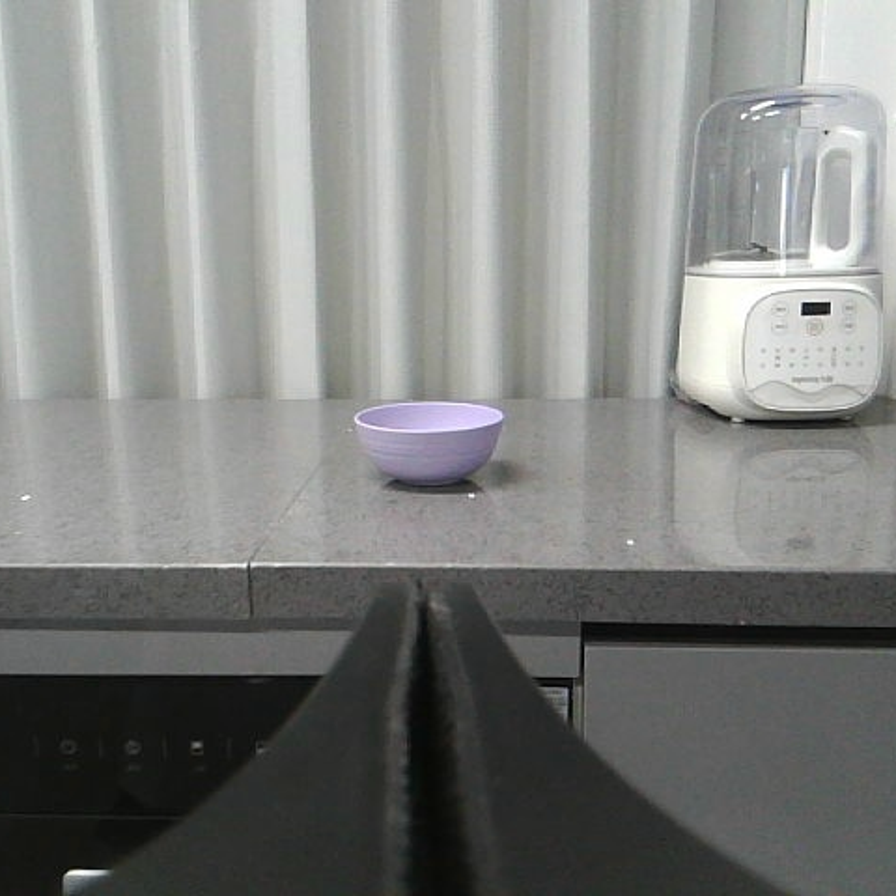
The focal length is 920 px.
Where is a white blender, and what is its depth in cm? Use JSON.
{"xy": [783, 318], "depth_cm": 98.2}
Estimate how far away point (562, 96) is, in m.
1.163
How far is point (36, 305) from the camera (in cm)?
126.0
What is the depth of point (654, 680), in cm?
63.2
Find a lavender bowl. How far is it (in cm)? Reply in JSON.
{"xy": [424, 443], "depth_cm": 75.8}
